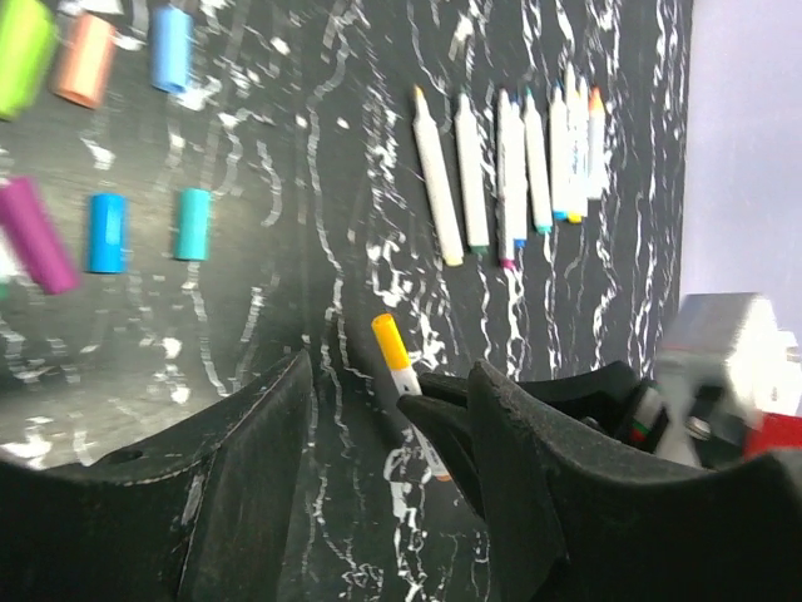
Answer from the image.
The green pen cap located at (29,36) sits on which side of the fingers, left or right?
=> Left.
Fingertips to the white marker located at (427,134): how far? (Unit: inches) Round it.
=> 8 inches.
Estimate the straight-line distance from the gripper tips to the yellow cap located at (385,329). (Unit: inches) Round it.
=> 5 inches.
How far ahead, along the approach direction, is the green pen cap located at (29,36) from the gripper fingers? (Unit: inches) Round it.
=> 4 inches.
